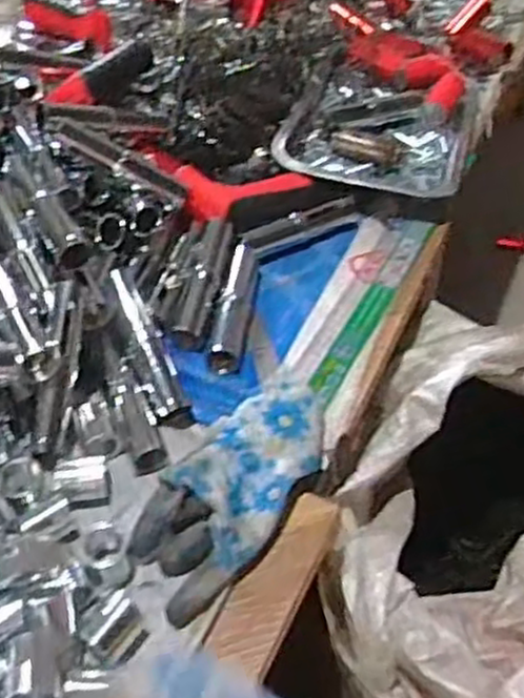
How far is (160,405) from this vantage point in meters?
0.576

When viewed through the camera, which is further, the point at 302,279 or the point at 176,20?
the point at 176,20

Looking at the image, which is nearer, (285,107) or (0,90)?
(0,90)

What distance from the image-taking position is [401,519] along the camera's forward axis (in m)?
0.617

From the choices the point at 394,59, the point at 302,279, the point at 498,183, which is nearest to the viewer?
the point at 302,279

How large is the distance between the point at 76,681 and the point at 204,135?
530 mm

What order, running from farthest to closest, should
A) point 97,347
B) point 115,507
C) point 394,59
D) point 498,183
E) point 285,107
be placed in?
point 498,183, point 394,59, point 285,107, point 97,347, point 115,507

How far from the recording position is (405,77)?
0.867 metres

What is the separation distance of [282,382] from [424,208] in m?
0.271

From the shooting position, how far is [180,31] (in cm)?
87.1

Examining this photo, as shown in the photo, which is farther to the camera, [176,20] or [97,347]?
[176,20]

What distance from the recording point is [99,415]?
0.560 meters

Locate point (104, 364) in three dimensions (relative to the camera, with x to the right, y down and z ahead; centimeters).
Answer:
(-12.3, 1.2, 60.2)

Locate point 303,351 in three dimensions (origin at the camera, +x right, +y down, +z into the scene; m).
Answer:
(0.033, 0.002, 0.631)

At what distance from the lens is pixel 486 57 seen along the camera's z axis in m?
0.934

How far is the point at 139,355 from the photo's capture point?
0.589m

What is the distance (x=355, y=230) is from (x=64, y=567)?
0.414 m

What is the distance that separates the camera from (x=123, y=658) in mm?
462

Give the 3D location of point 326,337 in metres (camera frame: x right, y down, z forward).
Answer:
(0.053, -0.010, 0.641)

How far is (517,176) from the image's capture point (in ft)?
5.819

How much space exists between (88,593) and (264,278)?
315mm

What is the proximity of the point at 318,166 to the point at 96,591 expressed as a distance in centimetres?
46.0

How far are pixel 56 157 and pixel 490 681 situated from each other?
0.532 m
